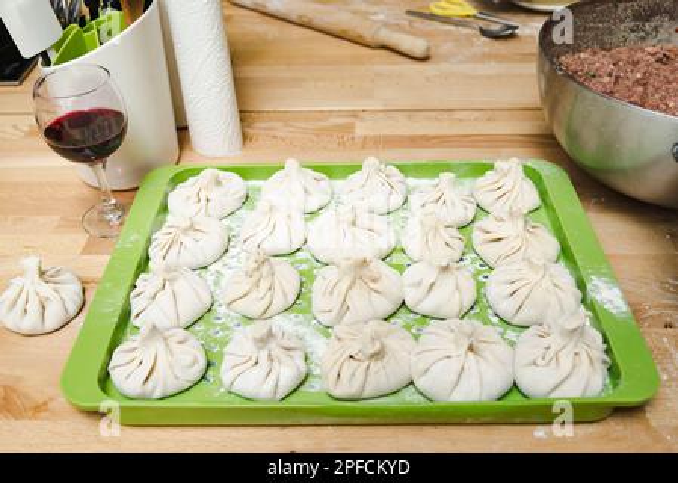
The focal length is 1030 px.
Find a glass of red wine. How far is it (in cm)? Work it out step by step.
Location: (85, 132)
Edge pixels: (68, 67), (112, 237)
Span in pixels = √((112 − 68)² + (237 − 67)²) = 176 px
True span ≈ 15.7 cm
Distance = focal length × true span ÷ span in pixels = 1030 × 15.7 ÷ 176 = 91.9 cm
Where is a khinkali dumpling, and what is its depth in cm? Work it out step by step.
Location: (462, 363)
Edge pixels: (412, 356), (512, 369)
Span in pixels = √((512 − 412)² + (369 − 356)²) = 101 px
True span ≈ 8.0 cm
Distance = focal length × true span ÷ span in pixels = 1030 × 8.0 ÷ 101 = 81.6 cm
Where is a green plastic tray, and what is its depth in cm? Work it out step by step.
Location: (311, 400)
Edge pixels: (80, 332), (628, 310)
Span in pixels = √((628 − 80)² + (332 − 310)²) = 548 px
True span ≈ 45.3 cm
Distance = focal length × true span ÷ span in pixels = 1030 × 45.3 ÷ 548 = 85.1 cm
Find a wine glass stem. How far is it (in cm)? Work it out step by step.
Location: (107, 195)
Edge pixels: (97, 162), (115, 224)
Span in pixels = √((115 − 97)² + (224 − 162)²) = 65 px
True span ≈ 6.3 cm
Distance = focal length × true span ÷ span in pixels = 1030 × 6.3 ÷ 65 = 99.8 cm
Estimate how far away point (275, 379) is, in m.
0.823
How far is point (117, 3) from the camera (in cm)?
102.1
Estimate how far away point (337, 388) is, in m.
0.820
